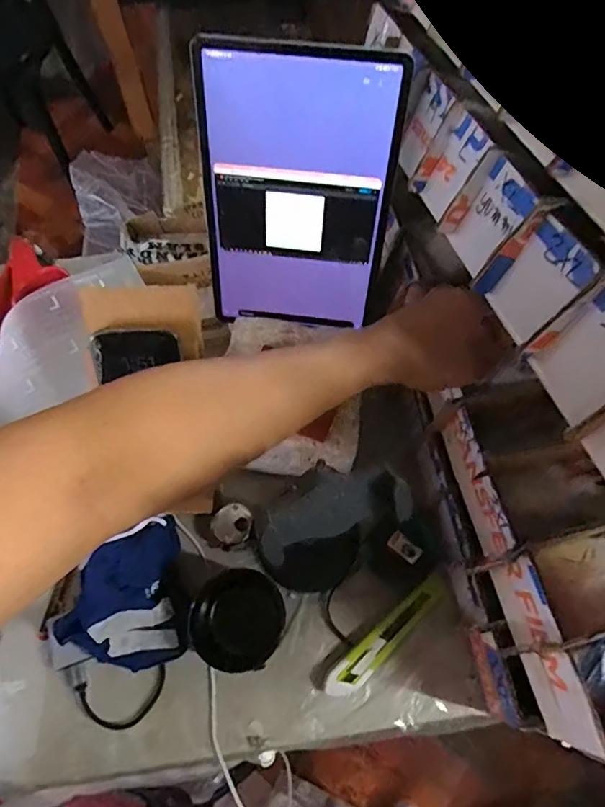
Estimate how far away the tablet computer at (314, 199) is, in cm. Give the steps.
Opposite edges: (300, 42), (300, 323)
True size across the line of sight ≈ 24.6 cm
Size in pixels = 323 − 42 = 281 px
Focal length ≈ 500 px
Depth = focal length × true size ÷ size in pixels = 500 × 24.6 ÷ 281 = 43.8 cm
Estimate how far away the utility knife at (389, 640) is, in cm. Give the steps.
Opposite edges: (327, 695), (442, 581)
True size across the line of sight ≈ 15.8 cm
Size in pixels = √((442 − 327)² + (695 − 581)²) = 162 px
Depth = focal length × true size ÷ size in pixels = 500 × 15.8 ÷ 162 = 48.8 cm
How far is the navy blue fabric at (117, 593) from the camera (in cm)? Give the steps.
Opposite edges: (144, 520), (144, 670)
True size across the line of sight ≈ 14.3 cm
Size in pixels = 670 − 520 = 150 px
Depth = focal length × true size ÷ size in pixels = 500 × 14.3 ÷ 150 = 47.7 cm
